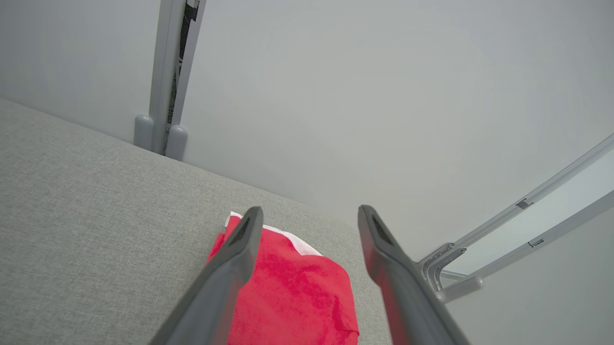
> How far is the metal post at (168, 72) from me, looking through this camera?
about 472 mm
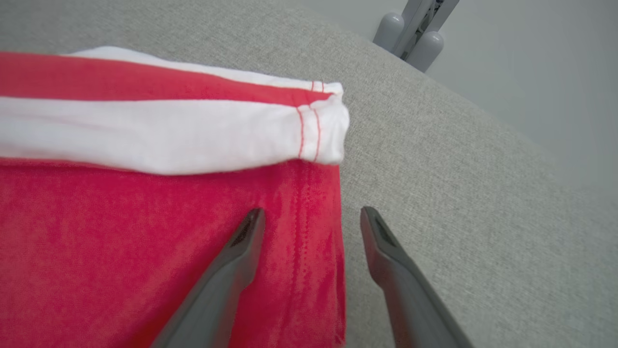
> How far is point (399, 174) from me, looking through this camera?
about 138 mm
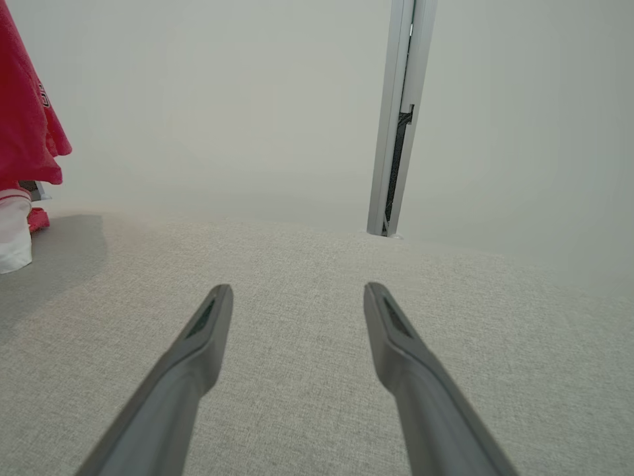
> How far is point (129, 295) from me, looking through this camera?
about 280 mm
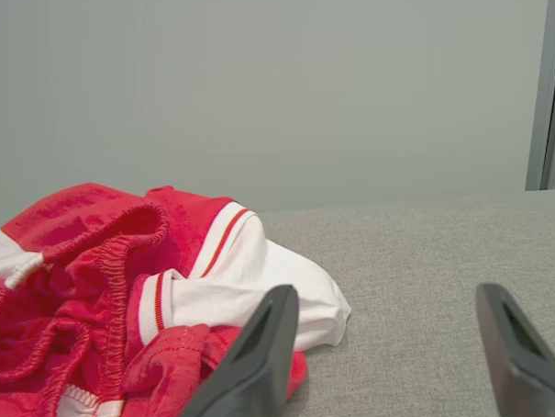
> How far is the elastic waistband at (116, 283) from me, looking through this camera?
about 256 mm
